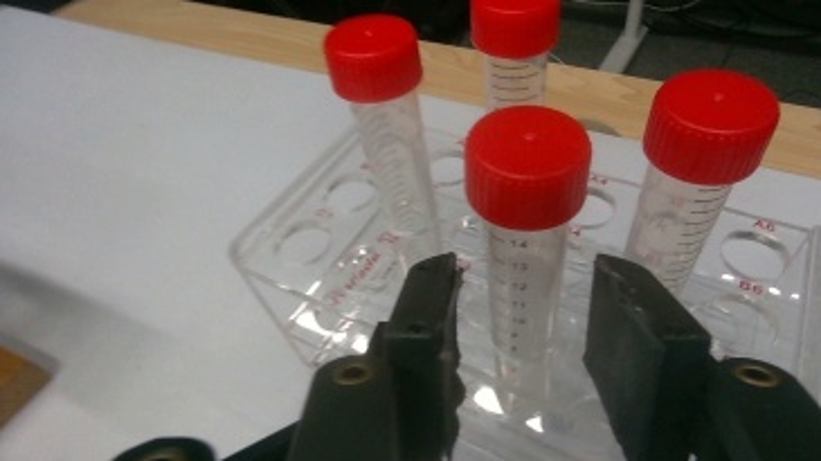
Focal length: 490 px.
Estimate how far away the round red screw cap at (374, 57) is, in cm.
10.3
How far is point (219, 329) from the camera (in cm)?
21.5
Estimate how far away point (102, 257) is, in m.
0.25
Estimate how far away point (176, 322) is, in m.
0.22
